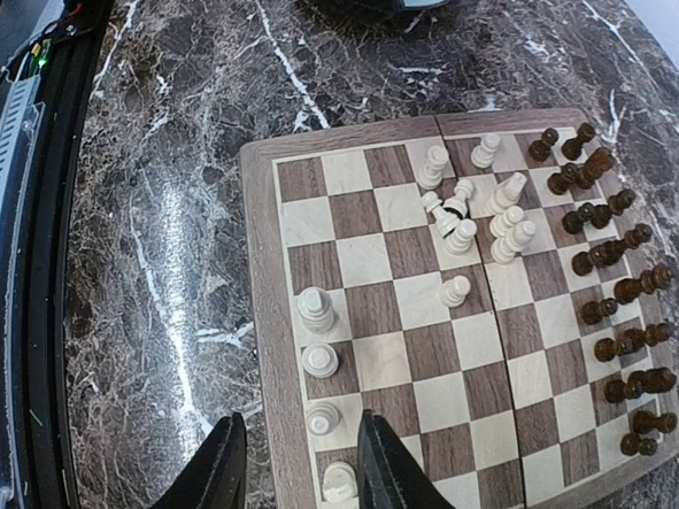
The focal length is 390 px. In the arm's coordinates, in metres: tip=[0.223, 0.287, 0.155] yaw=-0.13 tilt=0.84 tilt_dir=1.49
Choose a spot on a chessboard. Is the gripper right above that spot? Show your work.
Chessboard: at (488, 385)
Where the gripper would land: (314, 409)
Error right in the image ≈ 0.102 m
Error up in the image ≈ 0.006 m
Image right, in the arm's axes = (cos(yaw), sin(yaw)) = (cos(-0.13), sin(-0.13)) = (0.992, -0.130)
Image up, in the arm's axes = (-sin(yaw), cos(yaw)) = (0.130, 0.992)
Move = error right × image right + error up × image up = 0.102 × (0.992, -0.130) + 0.006 × (0.130, 0.992) = (0.102, -0.007) m
Goal = tip + move = (0.223, 0.287) + (0.102, -0.007) = (0.325, 0.280) m
Length of the move = √(0.102² + (-0.007)²) = 0.102 m
Lined up (within 0.02 m)? 0.102 ≥ 0.02, so no
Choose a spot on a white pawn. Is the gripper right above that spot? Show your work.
White pawn: at (484, 153)
Where the gripper would land: (314, 409)
Error right in the image ≈ 0.117 m
Error up in the image ≈ 0.153 m
Image right, in the arm's axes = (cos(yaw), sin(yaw)) = (cos(-0.13), sin(-0.13)) = (0.992, -0.130)
Image up, in the arm's axes = (-sin(yaw), cos(yaw)) = (0.130, 0.992)
Move = error right × image right + error up × image up = 0.117 × (0.992, -0.130) + 0.153 × (0.130, 0.992) = (0.136, 0.137) m
Goal = tip + move = (0.223, 0.287) + (0.136, 0.137) = (0.359, 0.424) m
Length of the move = √(0.136² + 0.137²) = 0.193 m
Lined up (within 0.02 m)? 0.193 ≥ 0.02, so no
